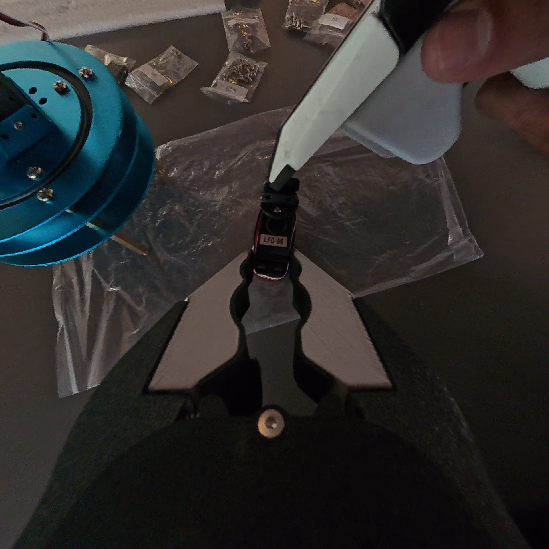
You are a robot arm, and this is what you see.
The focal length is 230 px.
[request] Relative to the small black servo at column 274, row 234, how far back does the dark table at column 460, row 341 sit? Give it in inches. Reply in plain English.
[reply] by 0.9 in
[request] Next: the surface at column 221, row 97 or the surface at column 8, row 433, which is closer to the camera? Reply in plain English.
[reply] The surface at column 8, row 433, it seems.
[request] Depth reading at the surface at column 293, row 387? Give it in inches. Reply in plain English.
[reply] 5.8 in.
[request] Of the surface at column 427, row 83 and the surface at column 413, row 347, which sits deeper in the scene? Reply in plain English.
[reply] It's the surface at column 413, row 347.
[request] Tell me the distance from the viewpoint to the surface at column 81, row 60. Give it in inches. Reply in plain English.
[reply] 4.8 in.
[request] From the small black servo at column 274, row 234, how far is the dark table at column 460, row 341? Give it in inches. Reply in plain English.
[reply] It's about 5.5 in.
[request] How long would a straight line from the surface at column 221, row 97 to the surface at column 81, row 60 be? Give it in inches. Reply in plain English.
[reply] About 4.3 in.
